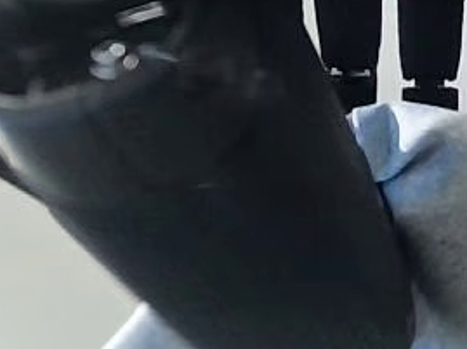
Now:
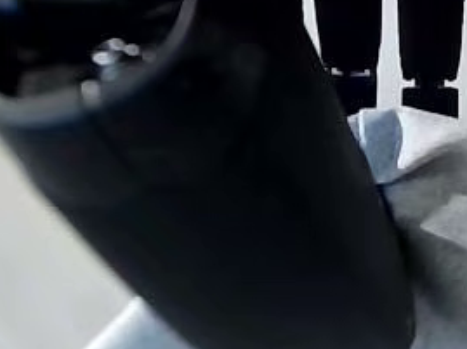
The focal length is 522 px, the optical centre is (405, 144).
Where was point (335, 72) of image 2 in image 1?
on the gripper
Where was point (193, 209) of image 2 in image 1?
on the gripper
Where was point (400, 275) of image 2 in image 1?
on the gripper
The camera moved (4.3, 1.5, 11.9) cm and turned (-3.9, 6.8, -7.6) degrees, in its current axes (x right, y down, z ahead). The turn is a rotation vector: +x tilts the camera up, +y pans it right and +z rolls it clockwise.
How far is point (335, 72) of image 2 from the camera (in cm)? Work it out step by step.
Match in image 1: it moves with the camera, so can't triangulate
Depth ≈ 12.9 cm
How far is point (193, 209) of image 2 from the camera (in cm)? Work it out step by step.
Match in image 1: it moves with the camera, so can't triangulate
Depth ≈ 6.3 cm
